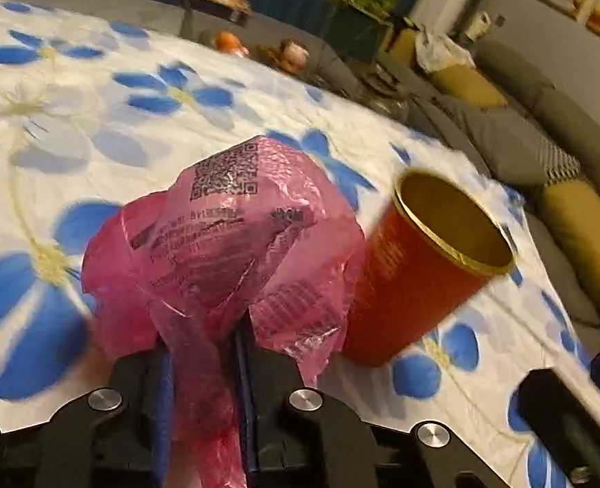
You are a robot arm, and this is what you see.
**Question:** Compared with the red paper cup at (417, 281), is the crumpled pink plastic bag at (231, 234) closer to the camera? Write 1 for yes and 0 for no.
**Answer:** 1

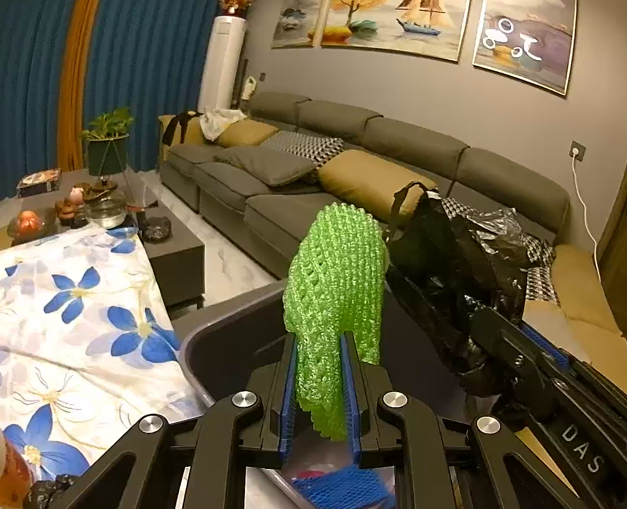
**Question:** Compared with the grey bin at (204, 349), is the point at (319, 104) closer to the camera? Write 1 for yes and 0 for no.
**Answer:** 0

